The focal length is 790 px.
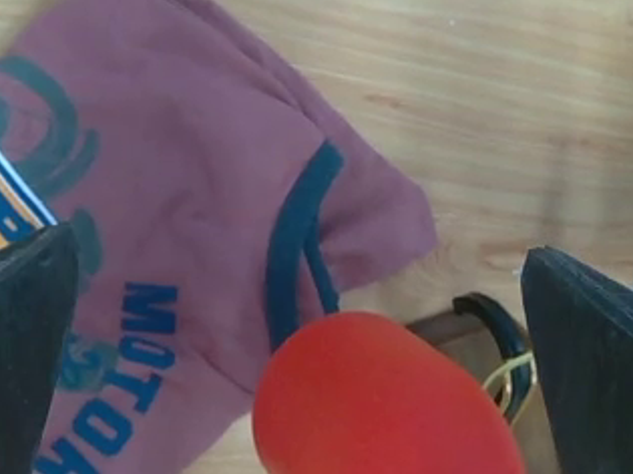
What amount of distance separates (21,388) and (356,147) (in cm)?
34.0

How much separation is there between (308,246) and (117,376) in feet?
0.375

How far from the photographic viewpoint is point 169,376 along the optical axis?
38.4cm

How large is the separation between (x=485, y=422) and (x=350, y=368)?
0.161 ft

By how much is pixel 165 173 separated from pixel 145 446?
0.129 metres

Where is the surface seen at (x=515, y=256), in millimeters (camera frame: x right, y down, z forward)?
(127, 11, 508)

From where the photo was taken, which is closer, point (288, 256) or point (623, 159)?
point (288, 256)

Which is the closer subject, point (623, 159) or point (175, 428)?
point (175, 428)

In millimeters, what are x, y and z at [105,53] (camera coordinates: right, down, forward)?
(-101, -88, 366)

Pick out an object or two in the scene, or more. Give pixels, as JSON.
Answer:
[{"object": "red glass", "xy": [388, 452]}]

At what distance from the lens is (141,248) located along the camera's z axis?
1.258 feet

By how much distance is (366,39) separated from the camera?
0.459m

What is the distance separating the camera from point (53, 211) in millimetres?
368

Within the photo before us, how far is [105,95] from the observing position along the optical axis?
366 mm

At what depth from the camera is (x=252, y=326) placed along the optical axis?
0.399m

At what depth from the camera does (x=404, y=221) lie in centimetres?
45.3

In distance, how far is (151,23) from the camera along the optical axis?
0.376 metres

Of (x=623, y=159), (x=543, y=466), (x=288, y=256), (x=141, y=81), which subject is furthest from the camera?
(x=623, y=159)
